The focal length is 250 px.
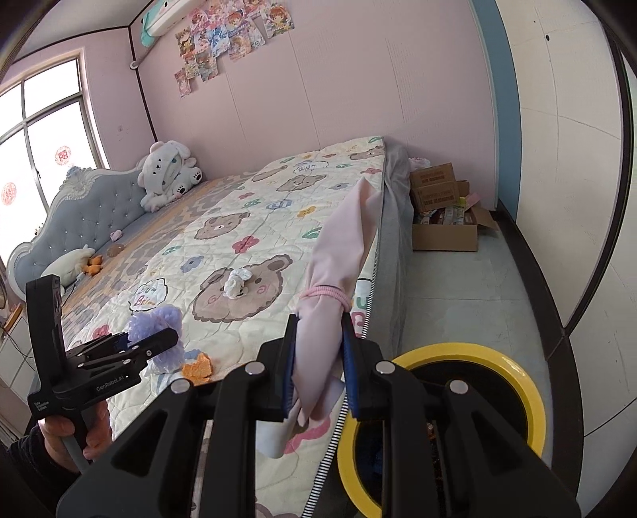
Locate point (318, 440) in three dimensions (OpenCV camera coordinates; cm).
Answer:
(-0.2, 20.6, 22.1)

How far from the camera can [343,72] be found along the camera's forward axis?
1218 millimetres

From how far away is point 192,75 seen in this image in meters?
1.45

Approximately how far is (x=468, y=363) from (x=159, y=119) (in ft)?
9.65

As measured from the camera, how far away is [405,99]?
1209 mm

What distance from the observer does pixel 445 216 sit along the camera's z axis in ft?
4.48

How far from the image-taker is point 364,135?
57.24 inches

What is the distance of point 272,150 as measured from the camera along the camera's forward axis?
1.74 m

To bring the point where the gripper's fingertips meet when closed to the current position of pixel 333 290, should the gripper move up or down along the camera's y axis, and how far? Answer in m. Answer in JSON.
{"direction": "up", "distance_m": 0.022}

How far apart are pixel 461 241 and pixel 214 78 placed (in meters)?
2.16

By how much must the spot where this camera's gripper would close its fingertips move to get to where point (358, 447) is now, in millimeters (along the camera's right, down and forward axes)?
(51, 216, 124)

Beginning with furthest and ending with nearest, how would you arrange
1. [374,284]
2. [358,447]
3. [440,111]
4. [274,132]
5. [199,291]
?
1. [274,132]
2. [440,111]
3. [199,291]
4. [374,284]
5. [358,447]

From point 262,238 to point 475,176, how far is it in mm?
1448

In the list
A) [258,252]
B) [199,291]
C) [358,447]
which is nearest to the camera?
[358,447]

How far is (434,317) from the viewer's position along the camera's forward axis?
0.97 meters

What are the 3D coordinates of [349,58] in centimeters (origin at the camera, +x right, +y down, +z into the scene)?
(18.6, -124.7, 114.3)

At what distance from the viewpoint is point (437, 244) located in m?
1.30

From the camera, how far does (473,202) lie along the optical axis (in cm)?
137.1

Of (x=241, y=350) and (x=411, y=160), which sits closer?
(x=241, y=350)

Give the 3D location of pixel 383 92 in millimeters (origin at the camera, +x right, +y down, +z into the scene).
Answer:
(392, -1030, 1226)

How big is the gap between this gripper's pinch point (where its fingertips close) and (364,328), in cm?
24.3

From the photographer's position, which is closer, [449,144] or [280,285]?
[280,285]

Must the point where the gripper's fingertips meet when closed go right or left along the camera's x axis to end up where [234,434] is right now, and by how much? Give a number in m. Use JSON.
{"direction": "left", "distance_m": 0.023}

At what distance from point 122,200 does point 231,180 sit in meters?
1.12

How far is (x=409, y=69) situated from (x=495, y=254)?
1212 mm

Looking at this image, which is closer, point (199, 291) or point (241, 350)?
point (241, 350)

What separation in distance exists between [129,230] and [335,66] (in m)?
1.97
